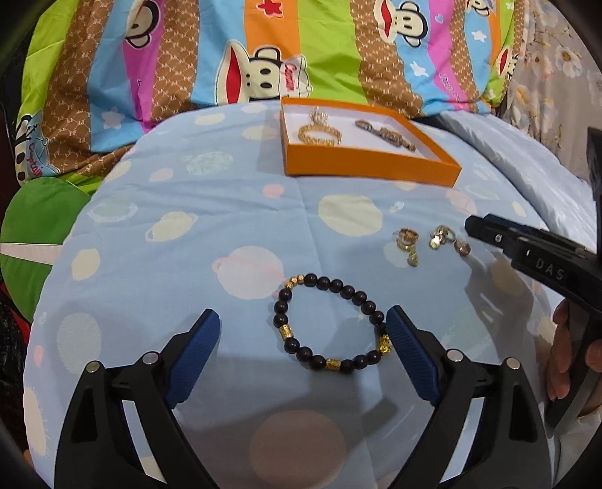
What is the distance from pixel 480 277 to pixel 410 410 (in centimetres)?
12.7

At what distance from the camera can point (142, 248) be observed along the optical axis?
14.7 centimetres

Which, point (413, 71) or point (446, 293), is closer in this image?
point (446, 293)

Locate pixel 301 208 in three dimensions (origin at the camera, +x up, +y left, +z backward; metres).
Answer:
(0.029, -0.001, -0.187)

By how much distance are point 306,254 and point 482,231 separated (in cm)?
14.3

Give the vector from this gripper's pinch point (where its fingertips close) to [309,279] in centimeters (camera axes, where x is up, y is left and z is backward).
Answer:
(1.4, -0.5, -0.9)

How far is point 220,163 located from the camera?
0.227 m

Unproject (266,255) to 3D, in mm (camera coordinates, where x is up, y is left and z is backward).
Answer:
(-7, 23, -154)

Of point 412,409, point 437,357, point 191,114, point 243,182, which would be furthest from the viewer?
point 191,114

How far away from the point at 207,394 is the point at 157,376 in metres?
0.045

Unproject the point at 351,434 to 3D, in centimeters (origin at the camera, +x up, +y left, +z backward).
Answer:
(-9.5, -2.5, -8.5)

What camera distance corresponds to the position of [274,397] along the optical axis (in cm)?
9.7

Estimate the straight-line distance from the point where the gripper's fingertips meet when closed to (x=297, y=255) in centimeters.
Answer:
3.8

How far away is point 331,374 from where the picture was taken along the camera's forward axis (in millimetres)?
106

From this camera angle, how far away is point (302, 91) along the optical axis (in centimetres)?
43.8

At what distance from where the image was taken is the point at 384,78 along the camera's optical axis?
450mm

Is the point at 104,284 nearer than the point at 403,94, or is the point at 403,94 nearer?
the point at 104,284

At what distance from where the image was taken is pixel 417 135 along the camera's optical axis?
295 millimetres

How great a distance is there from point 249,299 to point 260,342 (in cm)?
2.7

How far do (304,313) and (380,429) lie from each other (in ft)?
0.263

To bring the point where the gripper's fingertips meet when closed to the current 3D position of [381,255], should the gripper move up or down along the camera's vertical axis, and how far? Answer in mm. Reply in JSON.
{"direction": "up", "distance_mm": 27}

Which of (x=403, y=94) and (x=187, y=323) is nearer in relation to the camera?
(x=187, y=323)

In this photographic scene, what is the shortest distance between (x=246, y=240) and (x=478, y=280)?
7.44 inches

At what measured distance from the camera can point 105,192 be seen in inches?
7.47

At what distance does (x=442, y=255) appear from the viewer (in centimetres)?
16.4

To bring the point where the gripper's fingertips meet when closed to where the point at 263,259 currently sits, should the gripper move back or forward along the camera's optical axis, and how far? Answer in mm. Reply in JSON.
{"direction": "forward", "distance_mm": 21}

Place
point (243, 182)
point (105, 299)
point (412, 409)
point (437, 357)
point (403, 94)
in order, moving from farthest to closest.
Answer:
point (403, 94) > point (243, 182) > point (105, 299) > point (412, 409) > point (437, 357)
